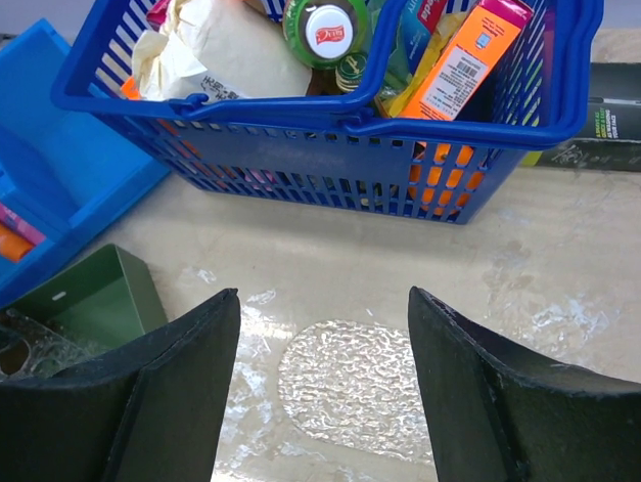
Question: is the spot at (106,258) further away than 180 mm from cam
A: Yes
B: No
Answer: A

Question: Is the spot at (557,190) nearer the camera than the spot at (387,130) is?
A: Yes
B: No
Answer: B

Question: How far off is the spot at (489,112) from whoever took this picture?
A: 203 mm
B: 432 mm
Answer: B

